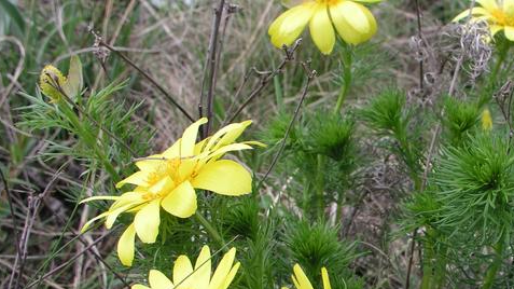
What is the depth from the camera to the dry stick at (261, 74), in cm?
44.2
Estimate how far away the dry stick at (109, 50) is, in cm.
44.6
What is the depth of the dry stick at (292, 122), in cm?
44.8
